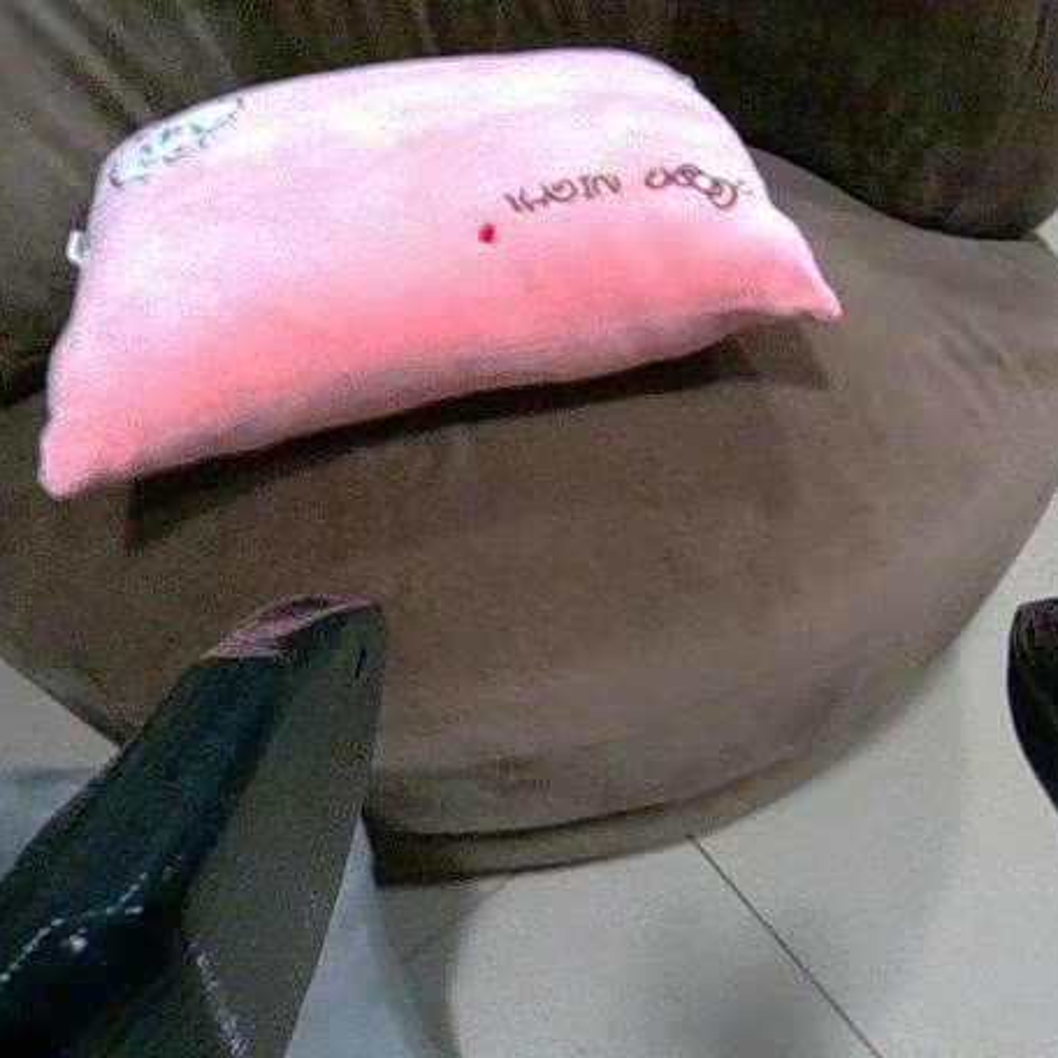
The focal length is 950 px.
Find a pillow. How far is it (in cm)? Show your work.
Pixel: (407, 244)
Endpoints: (70, 313), (751, 158)
Size in the image = sqrt((751 - 70)^2 + (313 - 158)^2) = 698 px
Real size: about 35.3 cm
Distance = focal length * real size / size in the image = 950 * 35.3 / 698 = 48.0 cm
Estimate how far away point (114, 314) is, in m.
0.46
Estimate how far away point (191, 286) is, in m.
0.45
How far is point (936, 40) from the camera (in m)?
0.59
